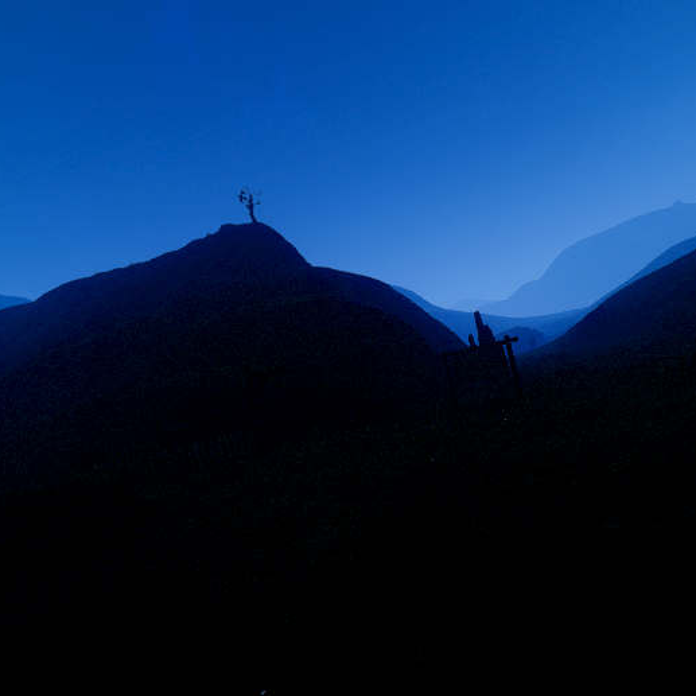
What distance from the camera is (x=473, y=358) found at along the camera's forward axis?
52.8 ft

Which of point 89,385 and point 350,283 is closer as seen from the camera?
point 89,385

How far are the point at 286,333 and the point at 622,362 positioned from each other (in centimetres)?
1603

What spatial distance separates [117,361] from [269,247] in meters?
22.9

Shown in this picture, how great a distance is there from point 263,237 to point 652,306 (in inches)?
1400

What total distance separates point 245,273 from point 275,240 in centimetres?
694

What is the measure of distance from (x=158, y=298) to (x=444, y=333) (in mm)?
26883

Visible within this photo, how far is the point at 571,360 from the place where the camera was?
95.5 feet

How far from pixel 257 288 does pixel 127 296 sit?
15.5 metres

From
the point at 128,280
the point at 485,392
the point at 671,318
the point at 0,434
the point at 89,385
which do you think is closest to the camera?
the point at 485,392

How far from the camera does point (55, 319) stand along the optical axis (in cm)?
4557

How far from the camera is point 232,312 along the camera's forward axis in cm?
2600

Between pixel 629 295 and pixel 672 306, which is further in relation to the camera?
pixel 629 295

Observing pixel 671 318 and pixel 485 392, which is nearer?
pixel 485 392

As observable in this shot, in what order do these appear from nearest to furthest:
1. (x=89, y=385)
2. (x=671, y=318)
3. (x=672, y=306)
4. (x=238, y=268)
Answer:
(x=89, y=385) < (x=671, y=318) < (x=672, y=306) < (x=238, y=268)

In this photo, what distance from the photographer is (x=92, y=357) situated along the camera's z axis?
26274mm

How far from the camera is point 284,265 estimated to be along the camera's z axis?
41124mm

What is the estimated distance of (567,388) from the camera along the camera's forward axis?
14.8 metres

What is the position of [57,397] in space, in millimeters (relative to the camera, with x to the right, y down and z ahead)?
(-17530, 2999, 25447)

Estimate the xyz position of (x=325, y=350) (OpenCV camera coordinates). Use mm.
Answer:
(-1084, 138, 20175)

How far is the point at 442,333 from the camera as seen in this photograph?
41.7m

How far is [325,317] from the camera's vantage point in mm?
23866

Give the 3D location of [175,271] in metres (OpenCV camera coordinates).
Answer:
(-17.57, -7.77, 44.11)
